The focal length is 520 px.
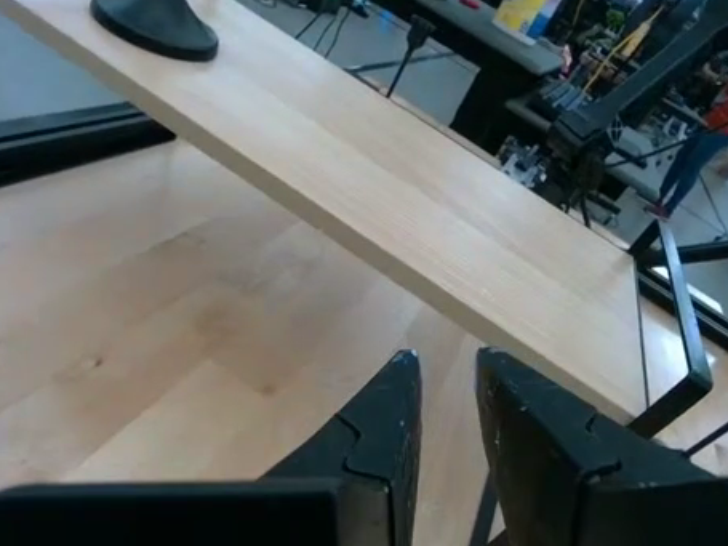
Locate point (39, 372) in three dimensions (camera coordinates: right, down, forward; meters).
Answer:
(-0.172, 0.053, 0.284)

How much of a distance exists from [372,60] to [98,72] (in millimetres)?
3441

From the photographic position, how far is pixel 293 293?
41.5 centimetres

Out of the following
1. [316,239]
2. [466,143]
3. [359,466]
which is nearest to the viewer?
[359,466]

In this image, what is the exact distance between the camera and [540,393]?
3.15 inches

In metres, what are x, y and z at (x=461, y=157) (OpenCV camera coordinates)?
(0.072, -0.085, 0.378)

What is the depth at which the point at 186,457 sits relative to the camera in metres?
0.28

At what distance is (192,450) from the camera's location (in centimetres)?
28.6

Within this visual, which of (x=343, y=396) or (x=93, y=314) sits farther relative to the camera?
(x=343, y=396)

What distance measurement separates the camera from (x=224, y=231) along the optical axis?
0.44m

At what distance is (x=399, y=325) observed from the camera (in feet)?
1.45

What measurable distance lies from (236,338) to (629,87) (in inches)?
25.11

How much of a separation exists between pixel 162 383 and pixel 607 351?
247 millimetres

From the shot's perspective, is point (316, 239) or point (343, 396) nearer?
point (343, 396)

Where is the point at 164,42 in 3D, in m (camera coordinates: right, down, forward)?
(-0.107, -0.124, 0.285)

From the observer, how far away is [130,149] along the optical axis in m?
0.47

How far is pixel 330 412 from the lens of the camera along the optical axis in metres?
0.34

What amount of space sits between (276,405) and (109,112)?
30.8cm

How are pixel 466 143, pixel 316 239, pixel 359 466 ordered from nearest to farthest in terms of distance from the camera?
1. pixel 359 466
2. pixel 316 239
3. pixel 466 143

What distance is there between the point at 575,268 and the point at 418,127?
156 millimetres

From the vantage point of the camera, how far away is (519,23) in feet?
3.57

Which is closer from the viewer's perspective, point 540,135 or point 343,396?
point 343,396

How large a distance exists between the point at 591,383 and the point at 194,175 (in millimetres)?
388
